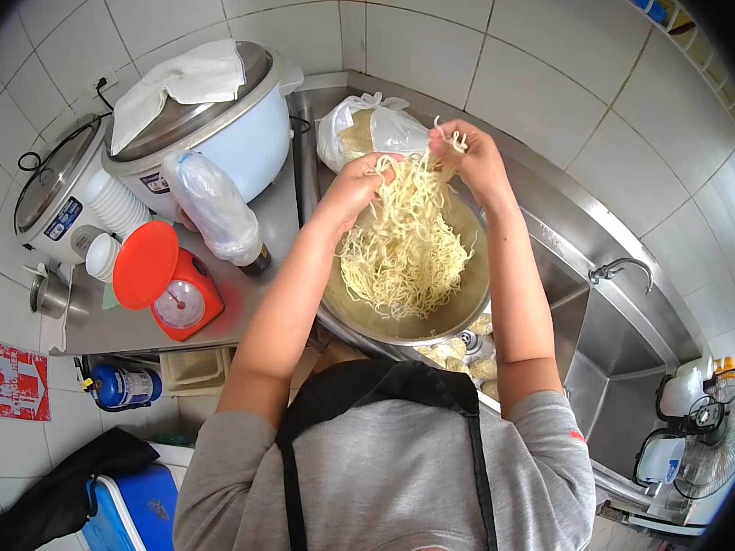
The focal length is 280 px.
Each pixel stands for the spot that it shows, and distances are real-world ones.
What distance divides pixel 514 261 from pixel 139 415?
1.478 metres

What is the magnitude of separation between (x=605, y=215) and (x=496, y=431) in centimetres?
64.1

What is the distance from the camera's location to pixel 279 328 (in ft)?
0.998

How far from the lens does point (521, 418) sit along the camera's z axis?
247 mm

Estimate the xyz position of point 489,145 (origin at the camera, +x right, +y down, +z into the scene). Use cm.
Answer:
(14.4, -15.0, 28.0)

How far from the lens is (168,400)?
1070 mm

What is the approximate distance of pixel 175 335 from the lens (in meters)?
0.455

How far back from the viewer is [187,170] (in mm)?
261

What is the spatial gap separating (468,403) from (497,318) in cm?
12.4

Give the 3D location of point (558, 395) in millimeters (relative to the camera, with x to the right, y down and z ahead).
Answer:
(216, 131, 241)

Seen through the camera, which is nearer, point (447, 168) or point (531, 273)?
point (531, 273)

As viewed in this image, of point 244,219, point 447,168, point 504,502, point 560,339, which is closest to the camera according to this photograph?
point 504,502

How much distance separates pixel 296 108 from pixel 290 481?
911 mm

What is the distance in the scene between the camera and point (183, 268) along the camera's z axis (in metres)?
0.464

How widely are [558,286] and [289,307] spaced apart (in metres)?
0.819

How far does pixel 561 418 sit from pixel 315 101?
37.25 inches

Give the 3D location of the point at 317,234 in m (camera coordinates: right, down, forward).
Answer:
(-0.056, -0.047, 0.314)

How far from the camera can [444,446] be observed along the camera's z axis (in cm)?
21.9

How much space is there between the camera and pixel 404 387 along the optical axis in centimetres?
30.0

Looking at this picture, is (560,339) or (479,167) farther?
(560,339)

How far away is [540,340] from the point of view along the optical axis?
30.5 cm

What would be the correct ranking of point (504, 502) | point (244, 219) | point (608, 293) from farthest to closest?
point (608, 293) > point (244, 219) > point (504, 502)

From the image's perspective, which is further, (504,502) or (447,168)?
(447,168)
